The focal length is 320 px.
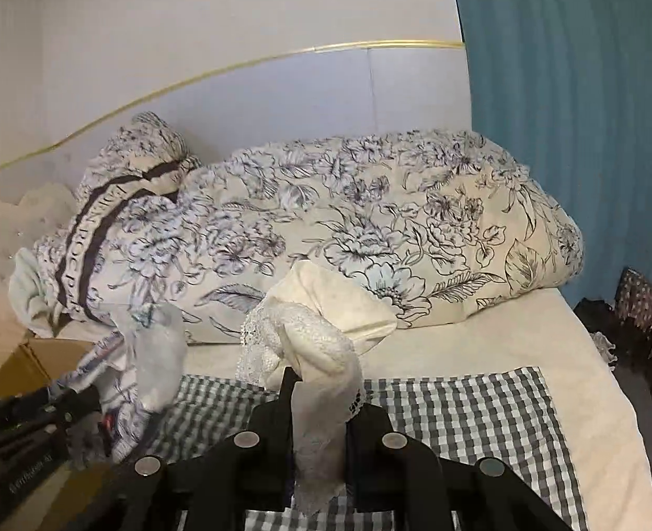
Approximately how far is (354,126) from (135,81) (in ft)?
3.29

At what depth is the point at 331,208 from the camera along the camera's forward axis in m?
0.60

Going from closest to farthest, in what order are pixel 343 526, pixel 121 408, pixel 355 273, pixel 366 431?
pixel 366 431, pixel 121 408, pixel 343 526, pixel 355 273

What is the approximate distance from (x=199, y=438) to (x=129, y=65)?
152.3 centimetres

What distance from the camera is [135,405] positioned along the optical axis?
148 millimetres

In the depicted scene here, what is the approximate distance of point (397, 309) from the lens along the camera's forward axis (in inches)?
18.94

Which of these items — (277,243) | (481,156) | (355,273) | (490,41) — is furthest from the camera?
(490,41)

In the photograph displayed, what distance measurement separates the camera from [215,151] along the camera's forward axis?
1.19 meters

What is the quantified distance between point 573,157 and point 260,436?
141.8 cm

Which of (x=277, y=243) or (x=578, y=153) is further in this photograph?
(x=578, y=153)

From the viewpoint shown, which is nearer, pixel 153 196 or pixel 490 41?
pixel 153 196

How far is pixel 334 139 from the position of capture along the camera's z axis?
73.6 cm

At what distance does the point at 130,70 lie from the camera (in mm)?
1066

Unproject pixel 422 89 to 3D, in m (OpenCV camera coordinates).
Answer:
(0.330, -0.607, 0.957)

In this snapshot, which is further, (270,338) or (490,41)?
(490,41)

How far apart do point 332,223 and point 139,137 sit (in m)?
0.75

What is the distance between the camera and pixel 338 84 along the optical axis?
1002 mm

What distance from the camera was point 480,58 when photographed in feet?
2.90

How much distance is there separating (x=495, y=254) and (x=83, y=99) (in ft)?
6.14

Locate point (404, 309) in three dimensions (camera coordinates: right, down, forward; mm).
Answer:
(121, 65, 481)

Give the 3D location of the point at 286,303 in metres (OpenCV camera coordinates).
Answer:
(-0.016, 0.015, 0.126)

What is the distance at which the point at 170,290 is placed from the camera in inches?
19.77

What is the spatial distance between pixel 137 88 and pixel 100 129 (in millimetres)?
322
